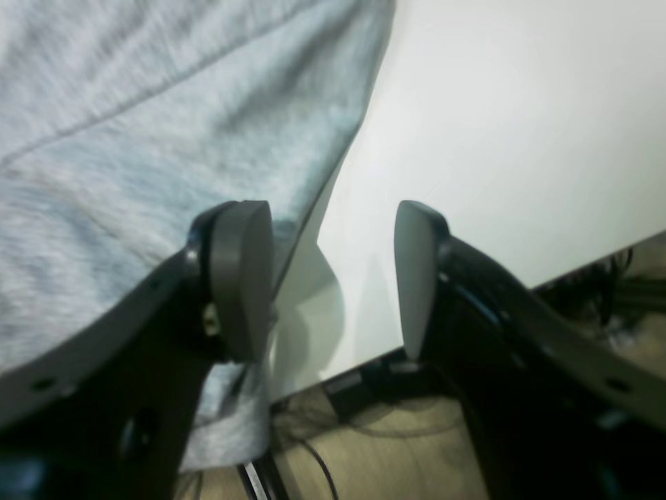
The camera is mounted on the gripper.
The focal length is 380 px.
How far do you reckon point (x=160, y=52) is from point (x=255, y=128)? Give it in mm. ~52mm
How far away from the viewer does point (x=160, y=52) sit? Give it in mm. ~159mm
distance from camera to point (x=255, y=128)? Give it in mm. ~152mm
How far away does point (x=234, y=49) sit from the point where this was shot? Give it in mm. ~154mm
